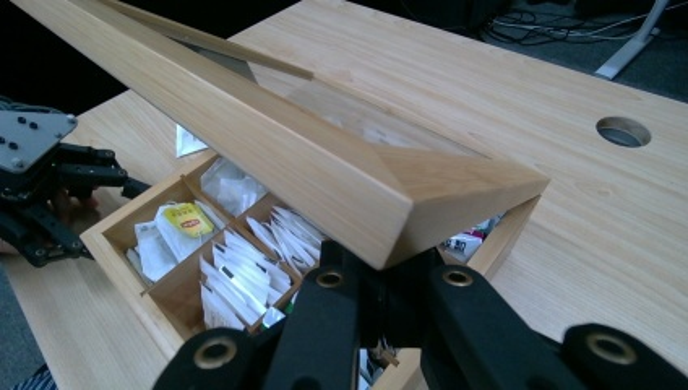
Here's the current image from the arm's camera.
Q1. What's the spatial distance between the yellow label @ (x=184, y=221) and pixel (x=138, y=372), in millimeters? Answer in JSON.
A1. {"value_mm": 115}

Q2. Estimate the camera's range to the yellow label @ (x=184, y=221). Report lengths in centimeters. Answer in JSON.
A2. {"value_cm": 26.0}

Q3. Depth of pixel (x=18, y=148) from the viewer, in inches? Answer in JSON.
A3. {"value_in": 9.5}

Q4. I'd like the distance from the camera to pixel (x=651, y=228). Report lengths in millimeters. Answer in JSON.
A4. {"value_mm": 296}

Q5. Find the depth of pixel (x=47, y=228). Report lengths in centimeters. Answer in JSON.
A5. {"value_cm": 27.3}

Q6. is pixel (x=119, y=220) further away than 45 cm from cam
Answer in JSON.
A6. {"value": false}

